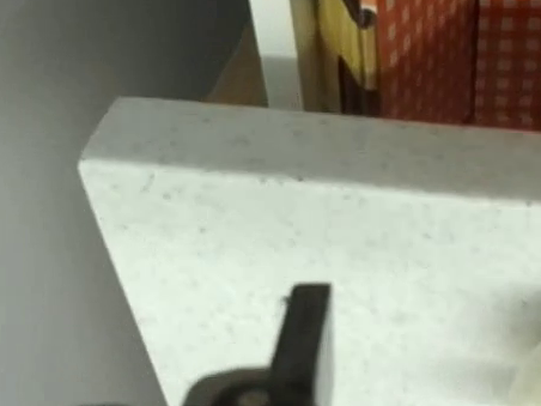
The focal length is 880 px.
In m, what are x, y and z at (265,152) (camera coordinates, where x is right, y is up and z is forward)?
(-0.001, 0.014, 0.242)

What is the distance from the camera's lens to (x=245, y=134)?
0.249m

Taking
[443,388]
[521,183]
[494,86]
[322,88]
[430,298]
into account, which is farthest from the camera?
[494,86]

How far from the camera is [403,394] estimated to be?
0.940 feet

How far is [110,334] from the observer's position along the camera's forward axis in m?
0.447

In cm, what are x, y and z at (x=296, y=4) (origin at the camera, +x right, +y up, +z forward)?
(0.9, 6.3, 27.9)

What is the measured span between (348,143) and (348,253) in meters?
0.031

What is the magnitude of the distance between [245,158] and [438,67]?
11.4cm

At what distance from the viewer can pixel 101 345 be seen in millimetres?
440

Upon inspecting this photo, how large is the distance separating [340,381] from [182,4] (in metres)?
0.271

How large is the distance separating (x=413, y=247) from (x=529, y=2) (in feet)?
0.479

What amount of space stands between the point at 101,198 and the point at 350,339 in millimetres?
86

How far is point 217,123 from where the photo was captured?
0.832 ft

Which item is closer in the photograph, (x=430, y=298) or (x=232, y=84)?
(x=430, y=298)

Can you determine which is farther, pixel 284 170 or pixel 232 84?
pixel 232 84

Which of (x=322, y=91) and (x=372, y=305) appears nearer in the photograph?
(x=372, y=305)

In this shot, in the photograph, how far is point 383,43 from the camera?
0.886ft

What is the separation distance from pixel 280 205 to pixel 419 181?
0.128 ft

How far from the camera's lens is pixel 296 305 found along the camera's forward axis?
14.6cm

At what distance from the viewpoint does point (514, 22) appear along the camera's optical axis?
13.38 inches

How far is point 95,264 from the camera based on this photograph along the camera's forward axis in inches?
16.94

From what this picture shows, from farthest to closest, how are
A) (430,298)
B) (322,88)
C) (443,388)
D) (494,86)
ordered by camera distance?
(494,86), (322,88), (443,388), (430,298)

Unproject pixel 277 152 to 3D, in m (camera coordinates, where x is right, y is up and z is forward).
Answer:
(0.002, 0.014, 0.241)
